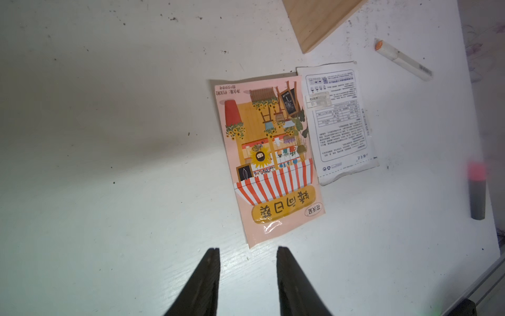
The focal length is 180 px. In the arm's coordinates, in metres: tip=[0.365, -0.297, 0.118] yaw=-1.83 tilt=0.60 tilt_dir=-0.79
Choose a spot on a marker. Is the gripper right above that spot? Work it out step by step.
Marker: at (384, 48)
Going straight down, the gripper lands at: (218, 209)
Offset right in the picture ≈ 0.253 m
Offset up in the picture ≈ 0.212 m
Picture right, in the arm's axes = (cos(yaw), sin(yaw)) = (cos(-1.83), sin(-1.83)) = (-0.256, -0.967)
Picture up, in the arm's axes = (-sin(yaw), cos(yaw)) = (0.967, -0.256)
Move = offset right × picture right + offset up × picture up = 0.253 × (-0.256, -0.967) + 0.212 × (0.967, -0.256) = (0.140, -0.299) m
Target = tip + move = (0.365, -0.297) + (0.140, -0.299) = (0.505, -0.596) m
Distance to move = √(0.140² + (-0.299)²) = 0.330 m
Lined up (within 0.02 m)? 0.330 ≥ 0.02, so no
